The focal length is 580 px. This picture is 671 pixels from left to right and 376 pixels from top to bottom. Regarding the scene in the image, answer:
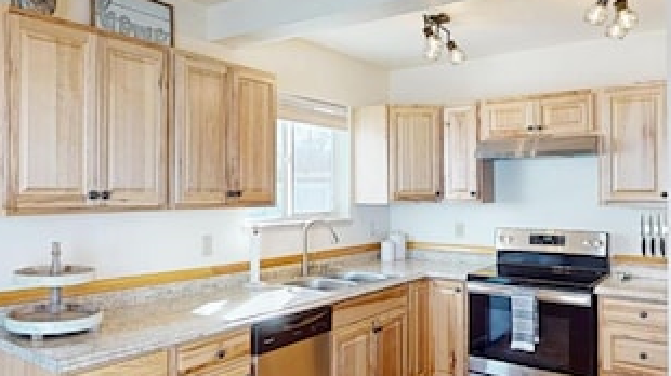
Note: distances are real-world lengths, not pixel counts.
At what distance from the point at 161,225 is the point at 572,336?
8.02 feet

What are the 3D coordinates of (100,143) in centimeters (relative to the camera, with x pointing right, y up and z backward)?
(-95, 18, -228)

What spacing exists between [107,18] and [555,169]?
3136 mm

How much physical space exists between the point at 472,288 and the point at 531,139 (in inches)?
41.9

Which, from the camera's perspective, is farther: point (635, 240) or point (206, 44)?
point (635, 240)

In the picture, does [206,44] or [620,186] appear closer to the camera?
[206,44]

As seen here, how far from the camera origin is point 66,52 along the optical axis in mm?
2154

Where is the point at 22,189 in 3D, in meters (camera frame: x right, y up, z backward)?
(-1.13, 0.00, -2.02)

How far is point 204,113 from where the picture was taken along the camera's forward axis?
275cm

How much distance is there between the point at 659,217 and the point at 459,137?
1.36m

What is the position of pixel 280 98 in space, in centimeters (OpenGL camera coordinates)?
(-37, 59, -379)

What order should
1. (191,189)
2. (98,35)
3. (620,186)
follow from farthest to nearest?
(620,186) > (191,189) > (98,35)

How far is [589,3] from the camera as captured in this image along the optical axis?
3252 mm

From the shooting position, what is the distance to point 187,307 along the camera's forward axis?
8.93 feet

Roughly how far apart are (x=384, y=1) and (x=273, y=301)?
60.5 inches

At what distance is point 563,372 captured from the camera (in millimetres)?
3542

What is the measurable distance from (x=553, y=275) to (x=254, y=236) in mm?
2023

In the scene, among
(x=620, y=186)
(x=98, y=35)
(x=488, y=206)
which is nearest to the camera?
(x=98, y=35)

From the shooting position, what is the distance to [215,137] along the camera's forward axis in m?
2.81

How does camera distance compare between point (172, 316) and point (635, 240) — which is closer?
point (172, 316)

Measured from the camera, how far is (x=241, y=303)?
287 cm

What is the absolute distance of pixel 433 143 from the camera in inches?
173

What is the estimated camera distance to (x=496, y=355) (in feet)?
12.4
